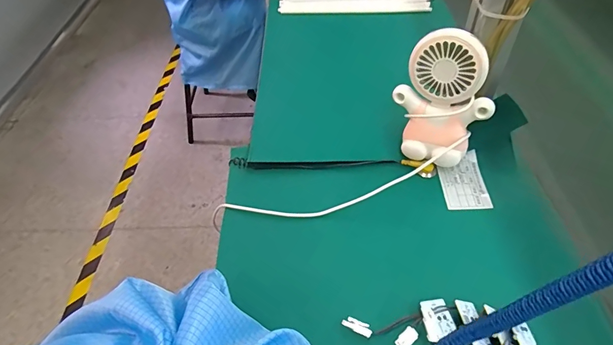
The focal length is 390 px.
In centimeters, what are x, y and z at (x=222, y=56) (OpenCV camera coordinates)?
(-28.1, -38.7, 128.2)

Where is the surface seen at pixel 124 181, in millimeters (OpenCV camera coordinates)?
(-712, 35, 1511)

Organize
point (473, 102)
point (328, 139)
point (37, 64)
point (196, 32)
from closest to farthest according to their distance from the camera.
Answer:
point (473, 102) < point (328, 139) < point (196, 32) < point (37, 64)

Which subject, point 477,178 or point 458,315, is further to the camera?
point 477,178

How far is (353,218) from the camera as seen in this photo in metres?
0.42

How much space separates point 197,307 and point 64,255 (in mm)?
1308

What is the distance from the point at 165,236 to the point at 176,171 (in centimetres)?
29.3

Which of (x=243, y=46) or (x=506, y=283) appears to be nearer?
(x=506, y=283)

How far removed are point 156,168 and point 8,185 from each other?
2.090 feet

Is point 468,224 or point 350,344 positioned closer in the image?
point 350,344

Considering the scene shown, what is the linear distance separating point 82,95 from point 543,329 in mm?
2142

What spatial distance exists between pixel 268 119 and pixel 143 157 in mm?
1112

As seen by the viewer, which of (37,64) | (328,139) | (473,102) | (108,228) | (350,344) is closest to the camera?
(350,344)

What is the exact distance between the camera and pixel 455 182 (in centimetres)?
46.4

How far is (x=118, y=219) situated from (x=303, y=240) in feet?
3.93

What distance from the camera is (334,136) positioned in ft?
2.30

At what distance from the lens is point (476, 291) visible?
361 mm

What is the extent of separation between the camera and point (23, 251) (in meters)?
1.32

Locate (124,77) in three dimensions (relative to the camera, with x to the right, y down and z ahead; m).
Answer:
(-0.961, -0.503, 2.038)

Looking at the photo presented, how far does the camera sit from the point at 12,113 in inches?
74.78

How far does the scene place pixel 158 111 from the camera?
1.78 m

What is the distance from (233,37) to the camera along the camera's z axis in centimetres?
122.1

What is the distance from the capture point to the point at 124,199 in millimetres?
1455
